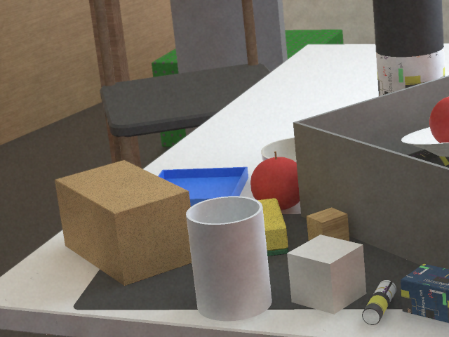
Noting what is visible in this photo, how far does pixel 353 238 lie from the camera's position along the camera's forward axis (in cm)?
133.7

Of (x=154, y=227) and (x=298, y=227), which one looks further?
(x=298, y=227)

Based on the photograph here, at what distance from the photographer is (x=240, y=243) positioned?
114.4cm

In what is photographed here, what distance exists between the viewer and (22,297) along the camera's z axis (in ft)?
4.196

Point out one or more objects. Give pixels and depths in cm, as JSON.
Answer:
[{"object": "block", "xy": [328, 224], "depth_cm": 130.4}]

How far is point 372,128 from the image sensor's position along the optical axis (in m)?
1.446

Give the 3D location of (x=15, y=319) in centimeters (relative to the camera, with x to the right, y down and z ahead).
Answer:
(-22.6, 16.3, 125.9)

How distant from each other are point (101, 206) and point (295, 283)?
23.8 cm

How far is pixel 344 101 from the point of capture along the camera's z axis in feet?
6.152

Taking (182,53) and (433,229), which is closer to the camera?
(433,229)

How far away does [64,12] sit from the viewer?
4.428m

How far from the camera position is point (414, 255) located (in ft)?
4.107

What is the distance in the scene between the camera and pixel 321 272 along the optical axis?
45.38 inches

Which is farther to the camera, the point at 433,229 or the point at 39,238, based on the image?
the point at 39,238

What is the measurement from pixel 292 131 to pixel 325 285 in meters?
0.621

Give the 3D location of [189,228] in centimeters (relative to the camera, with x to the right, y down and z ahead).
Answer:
(-3.5, 6.0, 116.2)

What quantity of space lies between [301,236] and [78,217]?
259 millimetres

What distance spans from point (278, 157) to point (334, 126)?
0.082m
